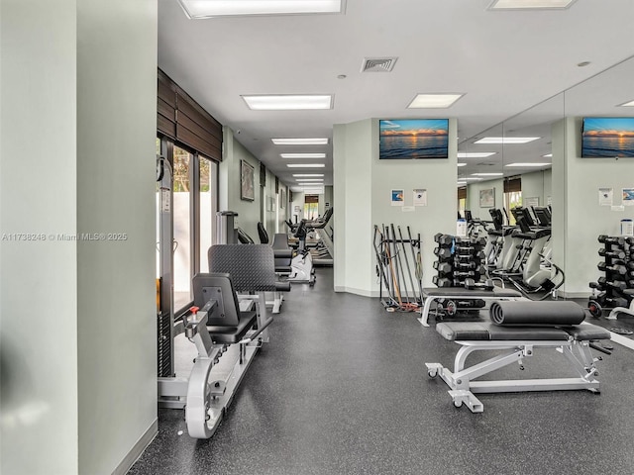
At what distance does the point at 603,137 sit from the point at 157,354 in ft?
14.7

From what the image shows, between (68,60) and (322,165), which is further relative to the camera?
(322,165)

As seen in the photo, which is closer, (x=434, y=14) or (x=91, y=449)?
(x=91, y=449)

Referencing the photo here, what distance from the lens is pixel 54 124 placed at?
1375 mm

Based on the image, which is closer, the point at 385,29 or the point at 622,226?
the point at 385,29

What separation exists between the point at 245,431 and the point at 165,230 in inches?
51.3

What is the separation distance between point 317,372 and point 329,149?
624cm

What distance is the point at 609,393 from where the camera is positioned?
253 centimetres

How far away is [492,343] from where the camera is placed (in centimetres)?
236

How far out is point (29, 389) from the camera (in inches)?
55.0

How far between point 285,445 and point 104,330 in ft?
3.66

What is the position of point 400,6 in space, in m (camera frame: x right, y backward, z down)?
(0.62, -2.64, -1.71)

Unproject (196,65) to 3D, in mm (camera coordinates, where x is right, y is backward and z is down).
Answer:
(-1227, -3633, -1752)

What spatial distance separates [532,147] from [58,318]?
5603 millimetres

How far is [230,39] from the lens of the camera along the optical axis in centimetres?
310

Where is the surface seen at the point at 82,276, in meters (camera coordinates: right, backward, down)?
(-0.93, -1.42, 0.16)

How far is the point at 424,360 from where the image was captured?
3.15 metres

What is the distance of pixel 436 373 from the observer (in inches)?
110

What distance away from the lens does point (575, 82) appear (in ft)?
13.3

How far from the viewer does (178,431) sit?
2.05m

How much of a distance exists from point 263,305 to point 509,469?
2.13 metres

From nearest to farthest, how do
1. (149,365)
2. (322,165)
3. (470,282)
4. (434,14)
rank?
(149,365) → (434,14) → (470,282) → (322,165)

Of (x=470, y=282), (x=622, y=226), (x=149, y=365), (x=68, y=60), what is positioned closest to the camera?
(x=68, y=60)
